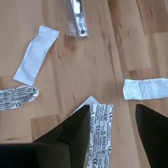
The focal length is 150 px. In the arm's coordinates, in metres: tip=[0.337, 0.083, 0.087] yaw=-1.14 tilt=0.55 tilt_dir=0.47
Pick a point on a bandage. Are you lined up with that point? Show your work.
Bandage: pixel (99, 133)
Where the gripper would land: (110, 111)
Gap right in the picture ≈ -0.014 m
Gap up in the picture ≈ -0.029 m
Picture right, in the arm's axes = (cos(yaw), sin(yaw)) = (cos(-1.14), sin(-1.14)) = (0.418, -0.909)
Picture up, in the arm's axes = (-sin(yaw), cos(yaw)) = (0.909, 0.418)
Move = gap right · picture right + gap up · picture up = -0.014 · (0.418, -0.909) + (-0.029) · (0.909, 0.418) = (-0.032, 0.001) m
Goal = tip + move = (0.337, 0.083) + (-0.032, 0.001) = (0.305, 0.084) m
Length of the move = √((-0.032)² + 0.001²) = 0.032 m
Lined up (within 0.02 m)? 0.032 ≥ 0.02, so no
